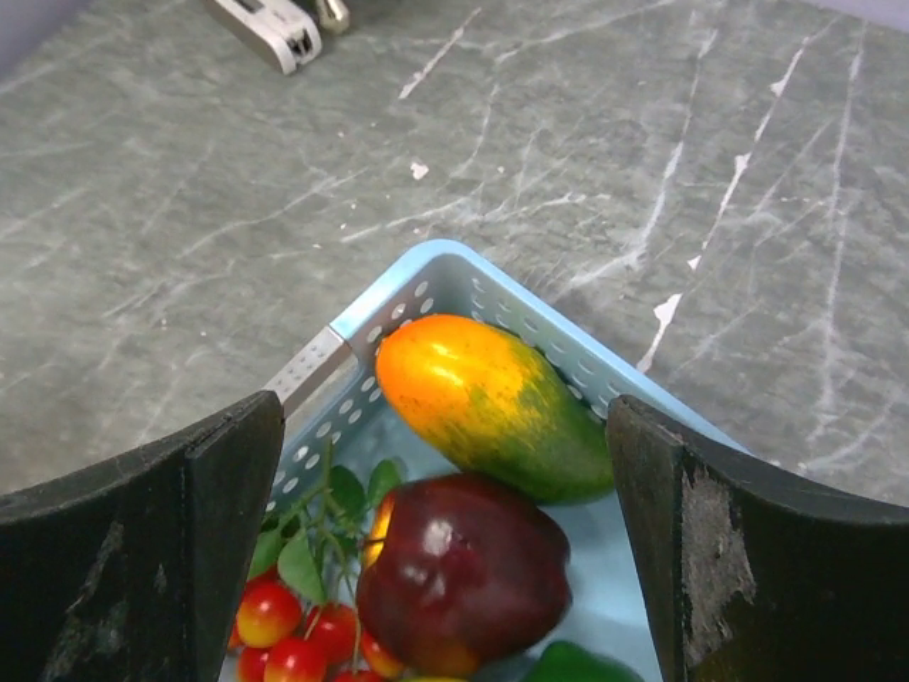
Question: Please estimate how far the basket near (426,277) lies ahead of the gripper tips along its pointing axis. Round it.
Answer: About 10 centimetres along the axis.

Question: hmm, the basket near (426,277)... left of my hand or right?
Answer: Left.

